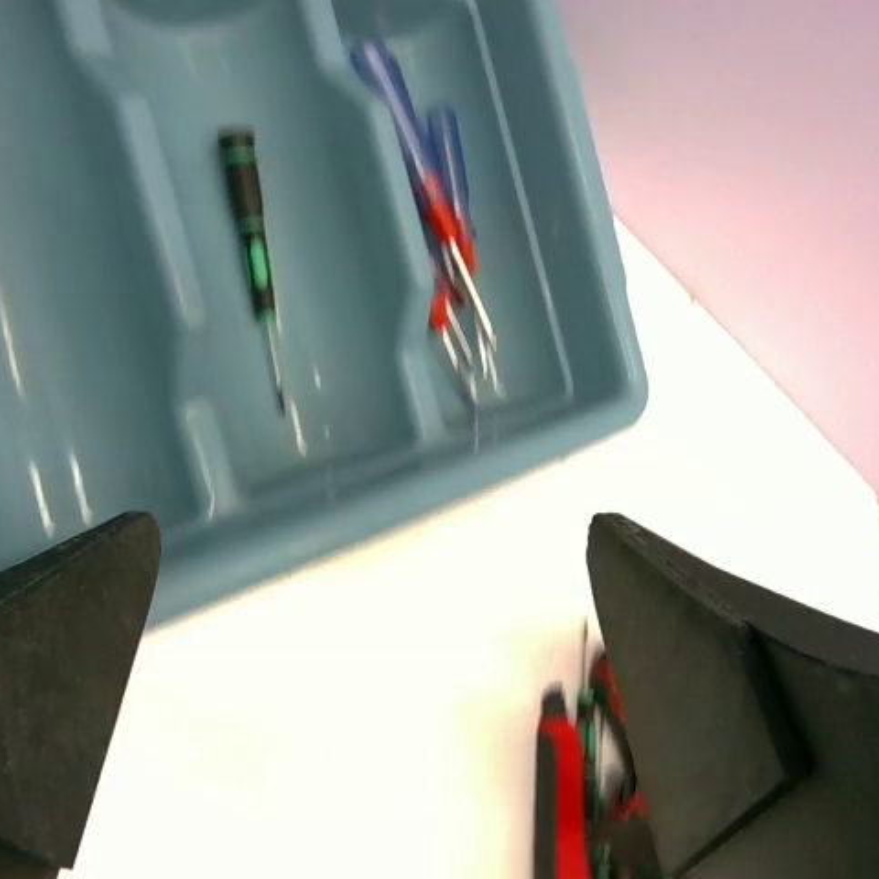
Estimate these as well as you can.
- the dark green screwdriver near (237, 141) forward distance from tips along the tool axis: 26.2 cm
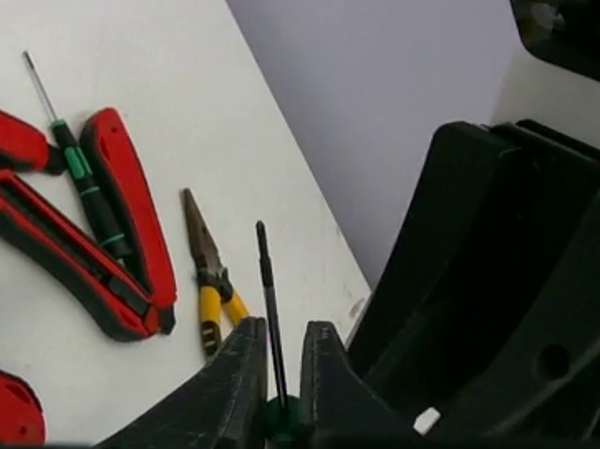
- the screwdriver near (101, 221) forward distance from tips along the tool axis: 20.5 cm
